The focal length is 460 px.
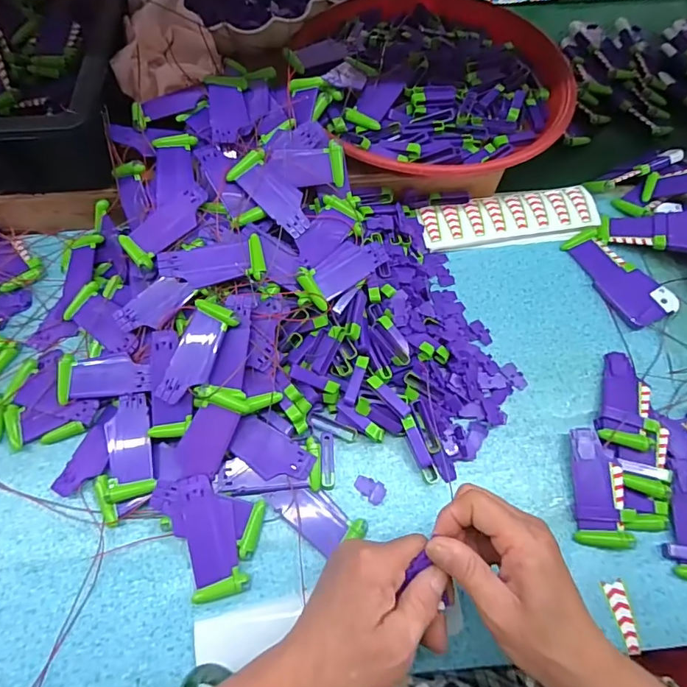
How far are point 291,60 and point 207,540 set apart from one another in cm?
47.3

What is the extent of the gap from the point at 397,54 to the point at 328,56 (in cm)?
7.9

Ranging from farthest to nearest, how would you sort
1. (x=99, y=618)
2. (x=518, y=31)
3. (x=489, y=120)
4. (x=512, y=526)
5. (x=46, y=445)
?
(x=518, y=31)
(x=489, y=120)
(x=46, y=445)
(x=99, y=618)
(x=512, y=526)

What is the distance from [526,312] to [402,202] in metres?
0.18

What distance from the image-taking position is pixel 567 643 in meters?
0.27

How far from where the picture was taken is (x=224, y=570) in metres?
0.38

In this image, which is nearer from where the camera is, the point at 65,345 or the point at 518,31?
the point at 65,345

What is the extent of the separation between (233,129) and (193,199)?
8.2 centimetres

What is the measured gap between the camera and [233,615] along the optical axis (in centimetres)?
37.2

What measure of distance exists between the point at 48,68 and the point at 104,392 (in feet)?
1.20

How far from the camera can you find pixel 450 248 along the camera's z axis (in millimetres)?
490

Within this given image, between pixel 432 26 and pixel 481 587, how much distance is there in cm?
60.4

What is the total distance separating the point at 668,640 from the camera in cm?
37.5

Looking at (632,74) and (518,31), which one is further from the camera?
(632,74)

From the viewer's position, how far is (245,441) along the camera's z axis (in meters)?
0.40

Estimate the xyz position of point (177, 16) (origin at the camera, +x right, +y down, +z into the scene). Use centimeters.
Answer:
(-18.0, -35.4, 46.7)

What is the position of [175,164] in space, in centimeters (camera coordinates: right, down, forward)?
(-16.1, -17.3, 42.8)

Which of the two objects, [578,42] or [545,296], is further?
[578,42]

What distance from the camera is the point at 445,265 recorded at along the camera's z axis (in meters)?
0.50

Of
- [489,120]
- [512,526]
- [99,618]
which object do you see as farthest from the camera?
[489,120]

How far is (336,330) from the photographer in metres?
0.41

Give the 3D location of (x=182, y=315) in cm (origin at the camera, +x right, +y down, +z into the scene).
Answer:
(-14.7, -2.8, 42.1)

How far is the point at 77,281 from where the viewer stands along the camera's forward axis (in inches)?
17.98
